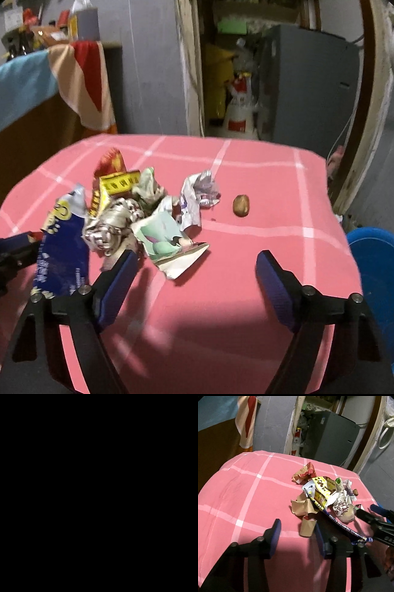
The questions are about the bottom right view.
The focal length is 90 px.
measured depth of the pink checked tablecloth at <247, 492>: 14.0 cm.
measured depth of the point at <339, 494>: 16.5 cm.
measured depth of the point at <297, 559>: 9.1 cm.
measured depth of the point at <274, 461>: 23.1 cm.
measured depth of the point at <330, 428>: 76.2 cm.
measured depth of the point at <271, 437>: 50.7 cm.
